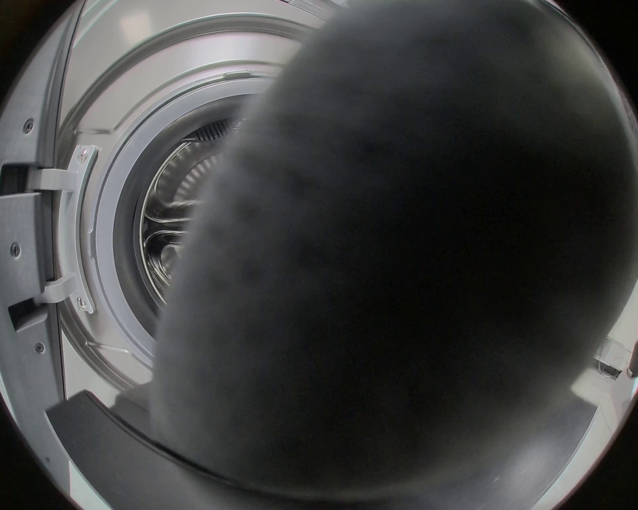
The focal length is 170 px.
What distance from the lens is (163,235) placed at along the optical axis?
1.018 ft

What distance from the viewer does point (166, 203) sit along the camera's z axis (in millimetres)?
299
